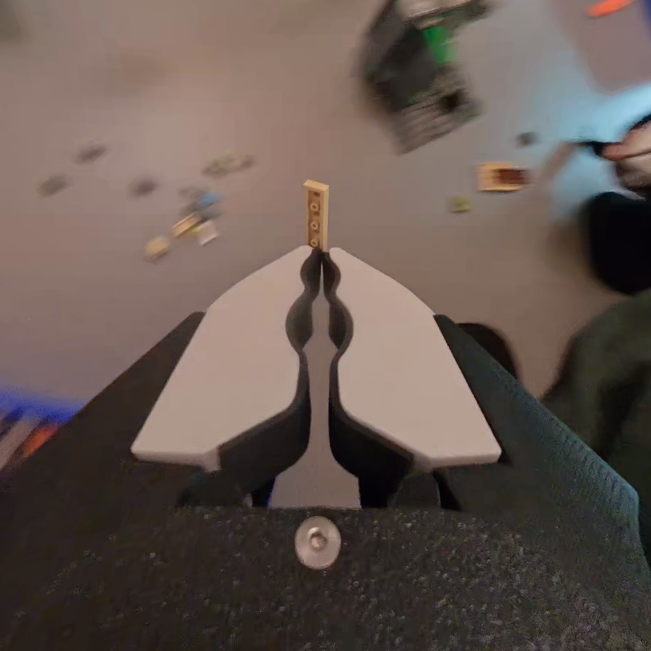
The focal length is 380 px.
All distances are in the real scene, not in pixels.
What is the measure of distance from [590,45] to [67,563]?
2.455 ft

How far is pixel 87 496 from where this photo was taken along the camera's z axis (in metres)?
0.060

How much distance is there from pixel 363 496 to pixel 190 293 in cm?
21.2

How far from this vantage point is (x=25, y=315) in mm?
246

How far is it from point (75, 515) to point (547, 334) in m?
0.468

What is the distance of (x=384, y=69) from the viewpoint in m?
0.339

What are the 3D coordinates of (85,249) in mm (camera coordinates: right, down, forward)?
(-167, -55, 260)

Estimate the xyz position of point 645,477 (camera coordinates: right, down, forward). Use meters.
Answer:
(0.255, 0.117, 0.323)

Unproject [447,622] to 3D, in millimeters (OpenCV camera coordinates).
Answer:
(14, 32, 47)

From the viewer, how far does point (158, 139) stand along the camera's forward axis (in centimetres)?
27.9

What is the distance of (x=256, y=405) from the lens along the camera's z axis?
73mm

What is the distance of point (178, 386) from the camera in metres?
0.076

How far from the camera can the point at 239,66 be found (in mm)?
306

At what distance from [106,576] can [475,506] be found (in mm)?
50

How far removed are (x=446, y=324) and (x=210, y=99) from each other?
0.997 feet

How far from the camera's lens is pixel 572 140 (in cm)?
47.1

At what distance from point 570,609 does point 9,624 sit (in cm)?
6.3

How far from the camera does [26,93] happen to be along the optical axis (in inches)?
9.72
